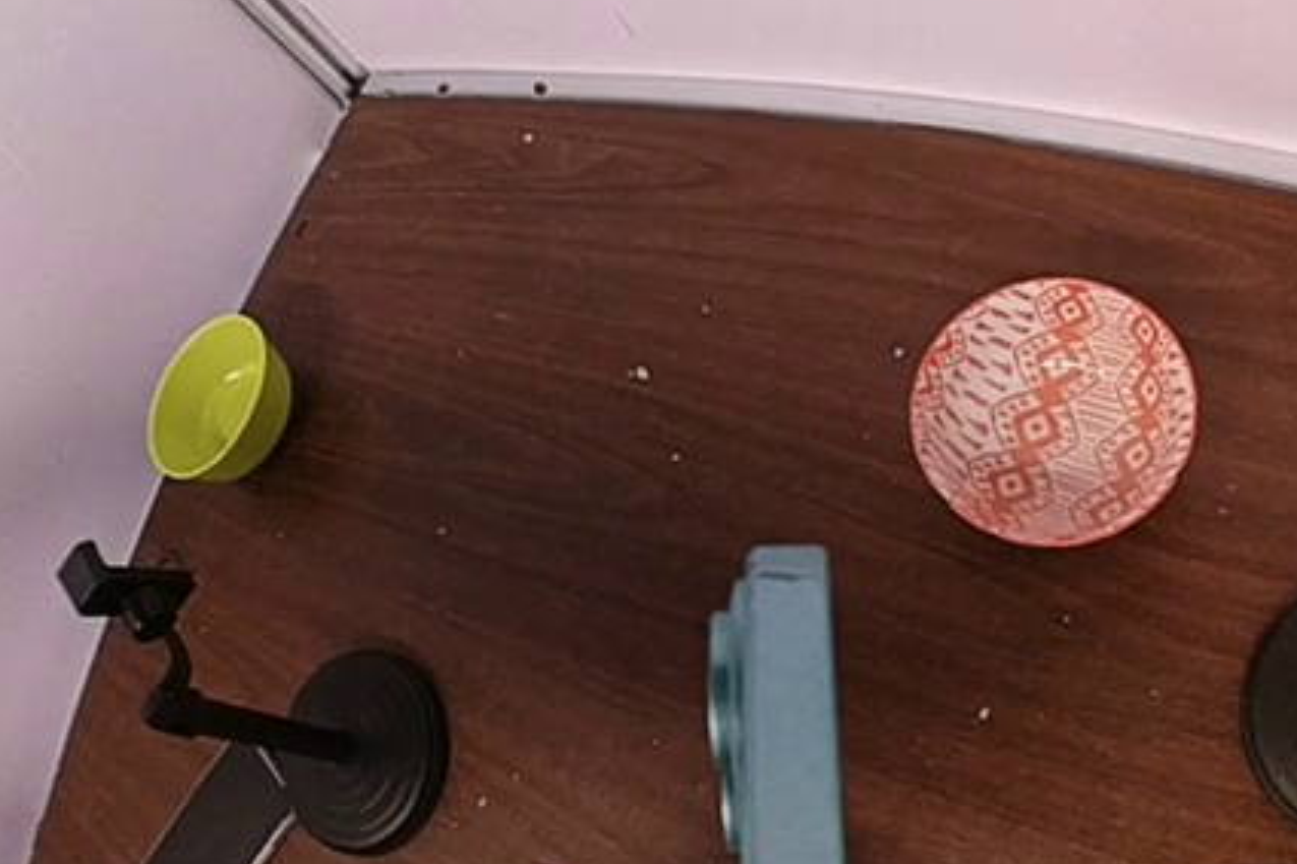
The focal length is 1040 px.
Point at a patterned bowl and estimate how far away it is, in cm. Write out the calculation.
Pixel: (1057, 383)
Edges: (910, 413), (1194, 413)
Span in pixels = 1194 − 910 = 284 px
Real span ≈ 11.8 cm
Depth = focal length × real span / span in pixels = 1040 × 11.8 / 284 = 43.2 cm
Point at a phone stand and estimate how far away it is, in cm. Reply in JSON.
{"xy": [358, 749], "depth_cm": 50.0}
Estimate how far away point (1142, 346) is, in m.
0.42
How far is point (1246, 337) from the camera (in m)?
0.45
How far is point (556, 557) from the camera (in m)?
0.52
